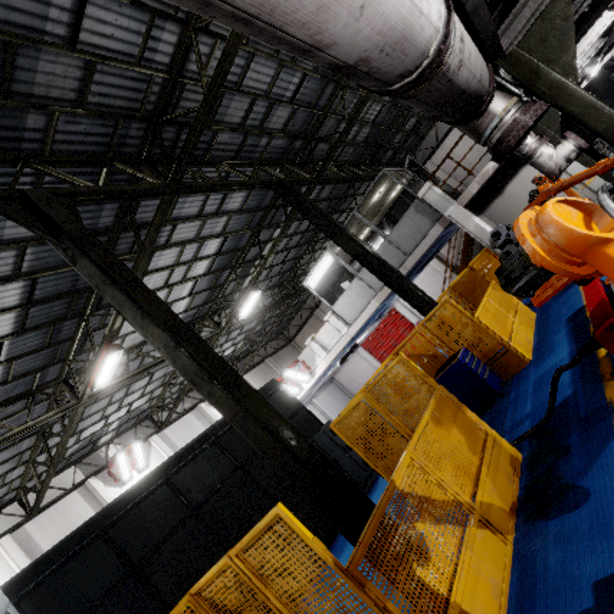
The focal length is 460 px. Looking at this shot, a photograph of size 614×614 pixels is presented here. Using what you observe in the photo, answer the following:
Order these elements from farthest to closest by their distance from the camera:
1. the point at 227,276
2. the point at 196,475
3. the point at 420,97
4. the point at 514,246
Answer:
the point at 227,276 > the point at 196,475 > the point at 420,97 > the point at 514,246

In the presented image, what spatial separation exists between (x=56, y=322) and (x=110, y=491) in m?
11.4

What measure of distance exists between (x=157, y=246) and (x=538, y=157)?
9.66m

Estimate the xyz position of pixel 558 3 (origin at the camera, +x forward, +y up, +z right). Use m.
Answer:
(4.15, 2.42, 1.99)

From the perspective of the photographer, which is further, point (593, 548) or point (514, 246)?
point (593, 548)

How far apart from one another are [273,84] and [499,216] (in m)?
12.6

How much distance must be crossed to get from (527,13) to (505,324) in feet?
27.6

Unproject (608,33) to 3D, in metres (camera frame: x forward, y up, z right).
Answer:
(10.31, 5.37, 5.92)

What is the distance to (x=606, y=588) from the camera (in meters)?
3.69

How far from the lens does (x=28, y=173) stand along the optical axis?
8.01m

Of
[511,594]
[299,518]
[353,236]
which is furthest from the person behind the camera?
[353,236]

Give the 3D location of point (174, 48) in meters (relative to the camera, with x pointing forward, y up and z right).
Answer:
(8.99, 4.92, -2.58)

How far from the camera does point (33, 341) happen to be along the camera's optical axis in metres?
11.3

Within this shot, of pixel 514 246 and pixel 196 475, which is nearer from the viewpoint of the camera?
pixel 514 246

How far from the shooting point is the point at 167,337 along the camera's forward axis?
6.13m

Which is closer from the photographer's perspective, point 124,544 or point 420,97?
point 420,97

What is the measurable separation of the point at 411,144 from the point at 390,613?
2804 cm

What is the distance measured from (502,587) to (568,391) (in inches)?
149

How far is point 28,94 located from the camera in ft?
23.3

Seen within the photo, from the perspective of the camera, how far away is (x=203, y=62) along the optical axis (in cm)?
989

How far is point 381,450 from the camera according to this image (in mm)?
7914

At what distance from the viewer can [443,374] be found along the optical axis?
10.3 meters

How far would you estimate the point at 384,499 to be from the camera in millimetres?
4575
